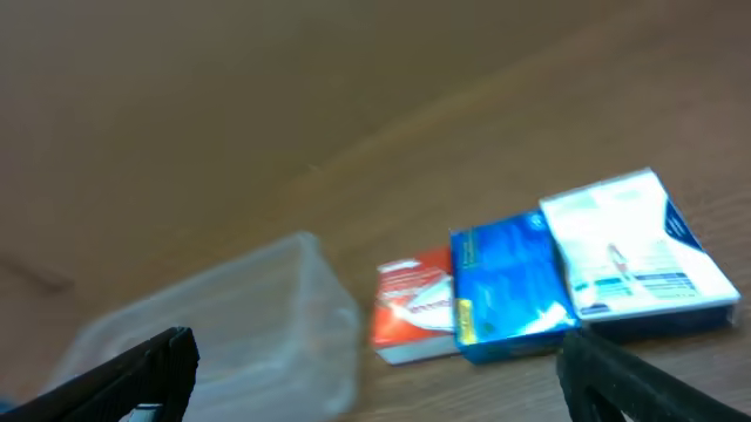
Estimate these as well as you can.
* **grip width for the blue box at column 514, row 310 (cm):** 8
